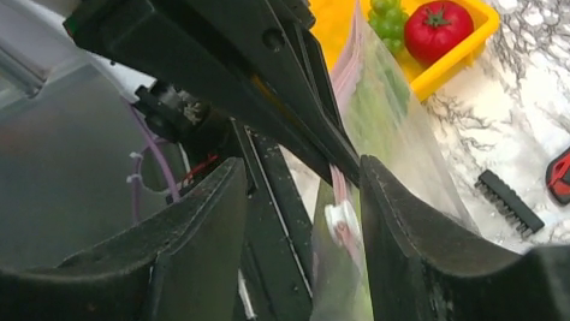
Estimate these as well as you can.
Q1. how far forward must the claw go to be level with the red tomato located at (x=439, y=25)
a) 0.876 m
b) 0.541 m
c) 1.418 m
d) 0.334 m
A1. d) 0.334 m

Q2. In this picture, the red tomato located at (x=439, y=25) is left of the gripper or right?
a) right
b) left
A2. a) right

